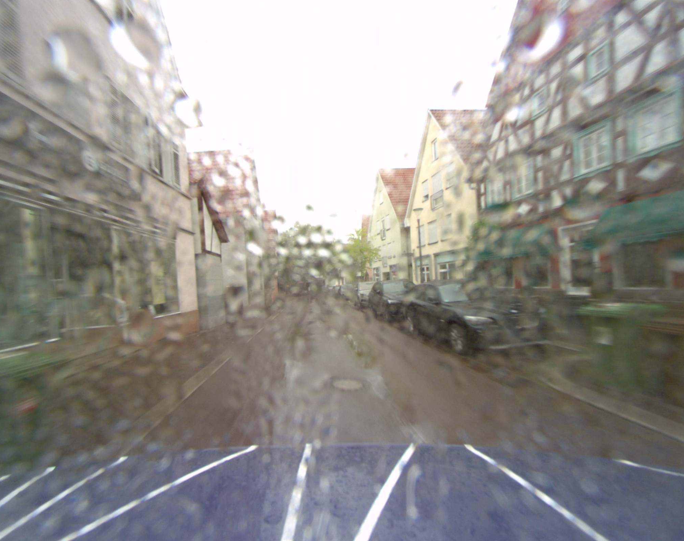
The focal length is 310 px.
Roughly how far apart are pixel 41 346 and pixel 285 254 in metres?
46.5

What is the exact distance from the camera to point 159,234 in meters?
8.45

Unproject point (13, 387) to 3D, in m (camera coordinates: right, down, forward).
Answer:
(-2.24, 0.79, 1.83)

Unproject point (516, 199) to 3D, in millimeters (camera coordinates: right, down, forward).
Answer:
(6599, -2682, 12904)

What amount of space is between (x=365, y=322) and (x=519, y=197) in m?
7.54

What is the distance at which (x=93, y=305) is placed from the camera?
262 inches

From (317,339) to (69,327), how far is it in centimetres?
609

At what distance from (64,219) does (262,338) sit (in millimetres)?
6166

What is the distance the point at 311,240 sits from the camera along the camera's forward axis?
55666 millimetres

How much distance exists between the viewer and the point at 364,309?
1843 cm

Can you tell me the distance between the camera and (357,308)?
776 inches

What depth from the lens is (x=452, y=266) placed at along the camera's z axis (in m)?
22.9

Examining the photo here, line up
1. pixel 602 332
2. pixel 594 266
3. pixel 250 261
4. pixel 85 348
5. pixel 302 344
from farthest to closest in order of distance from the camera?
pixel 250 261 > pixel 594 266 > pixel 302 344 > pixel 85 348 > pixel 602 332

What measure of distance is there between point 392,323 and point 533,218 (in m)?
6.36

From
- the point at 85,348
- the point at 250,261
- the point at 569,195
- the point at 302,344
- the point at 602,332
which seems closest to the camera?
the point at 602,332

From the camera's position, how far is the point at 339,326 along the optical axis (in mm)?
11631

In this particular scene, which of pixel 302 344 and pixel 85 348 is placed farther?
pixel 302 344

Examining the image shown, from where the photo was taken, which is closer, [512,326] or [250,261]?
[512,326]

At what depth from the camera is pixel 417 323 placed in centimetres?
850

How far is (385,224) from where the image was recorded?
31764mm

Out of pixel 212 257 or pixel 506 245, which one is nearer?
pixel 212 257

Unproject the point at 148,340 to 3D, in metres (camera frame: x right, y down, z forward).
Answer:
(-4.82, 1.74, 7.09)

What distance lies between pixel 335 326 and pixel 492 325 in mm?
6644
